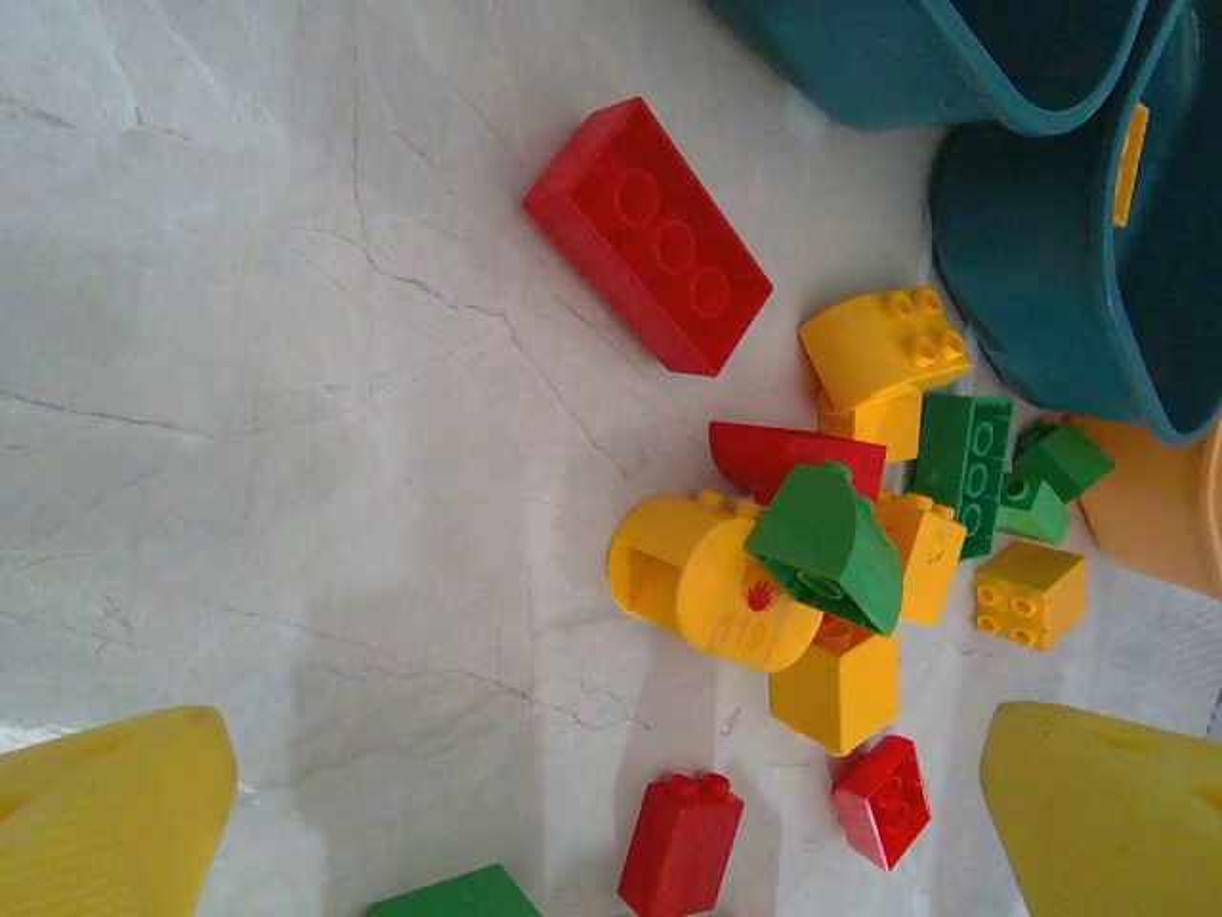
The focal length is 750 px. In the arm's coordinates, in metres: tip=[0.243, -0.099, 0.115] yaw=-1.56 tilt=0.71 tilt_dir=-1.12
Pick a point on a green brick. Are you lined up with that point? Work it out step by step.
Green brick: pixel (821, 539)
Where the gripper would land, going straight down: (336, 556)
Error right in the image ≈ 0.102 m
Error up in the image ≈ -0.002 m
Image right, in the arm's axes = (cos(yaw), sin(yaw)) = (cos(-1.56), sin(-1.56)) = (0.011, -1.000)
Image up, in the arm's axes = (-sin(yaw), cos(yaw)) = (1.000, 0.011)
Move = error right · image right + error up · image up = 0.102 · (0.011, -1.000) + (-0.002) · (1.000, 0.011) = (-0.001, -0.102) m
Goal = tip + move = (0.243, -0.099) + (-0.001, -0.102) = (0.242, -0.201) m
Distance to move = √((-0.001)² + (-0.102)²) = 0.102 m
Lined up (within 0.02 m)? 0.102 ≥ 0.02, so no
